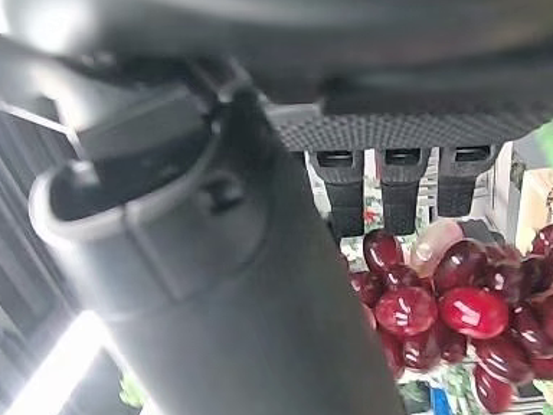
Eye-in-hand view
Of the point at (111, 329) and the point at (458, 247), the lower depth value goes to the point at (111, 329).
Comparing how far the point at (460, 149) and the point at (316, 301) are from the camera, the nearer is the point at (316, 301).
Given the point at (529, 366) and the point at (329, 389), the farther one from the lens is the point at (529, 366).
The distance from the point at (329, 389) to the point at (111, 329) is 3 centimetres.
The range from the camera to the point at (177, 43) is 5 centimetres.
